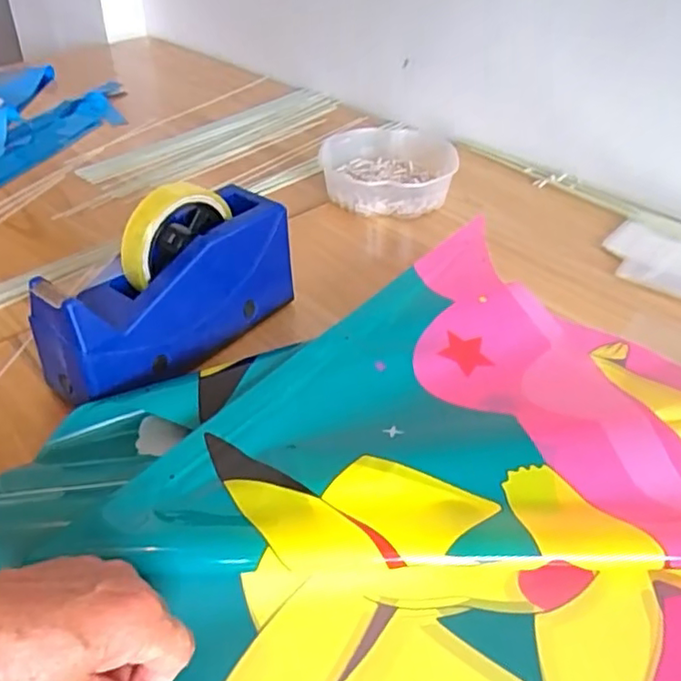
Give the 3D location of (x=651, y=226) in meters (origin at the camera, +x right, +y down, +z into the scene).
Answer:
(0.335, -0.123, 0.674)

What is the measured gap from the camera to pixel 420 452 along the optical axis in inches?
16.01

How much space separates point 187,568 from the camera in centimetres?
33.5

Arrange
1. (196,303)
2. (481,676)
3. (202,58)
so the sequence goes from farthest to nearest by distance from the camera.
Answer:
(202,58)
(196,303)
(481,676)

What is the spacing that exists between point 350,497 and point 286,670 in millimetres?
98

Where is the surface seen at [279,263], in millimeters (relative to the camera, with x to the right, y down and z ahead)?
(-52, -65, 524)

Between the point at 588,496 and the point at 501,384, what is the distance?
110mm

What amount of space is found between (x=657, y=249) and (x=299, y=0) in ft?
2.845

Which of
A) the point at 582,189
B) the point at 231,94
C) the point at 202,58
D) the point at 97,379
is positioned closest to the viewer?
the point at 97,379

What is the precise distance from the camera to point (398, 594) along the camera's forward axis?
0.345m

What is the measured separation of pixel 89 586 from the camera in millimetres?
260

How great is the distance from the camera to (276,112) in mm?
949

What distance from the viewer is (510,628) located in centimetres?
33.5

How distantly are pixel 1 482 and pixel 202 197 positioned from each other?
231 mm

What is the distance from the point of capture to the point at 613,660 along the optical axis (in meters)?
0.323

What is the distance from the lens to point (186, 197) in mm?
449

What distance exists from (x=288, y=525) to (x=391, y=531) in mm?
59

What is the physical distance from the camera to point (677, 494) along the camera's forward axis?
1.292 feet

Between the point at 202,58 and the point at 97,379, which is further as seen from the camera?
the point at 202,58

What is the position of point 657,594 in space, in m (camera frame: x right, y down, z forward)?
(0.178, 0.142, 0.350)

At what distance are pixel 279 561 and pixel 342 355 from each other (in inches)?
6.64

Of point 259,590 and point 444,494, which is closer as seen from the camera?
point 259,590

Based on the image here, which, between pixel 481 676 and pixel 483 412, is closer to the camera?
pixel 481 676
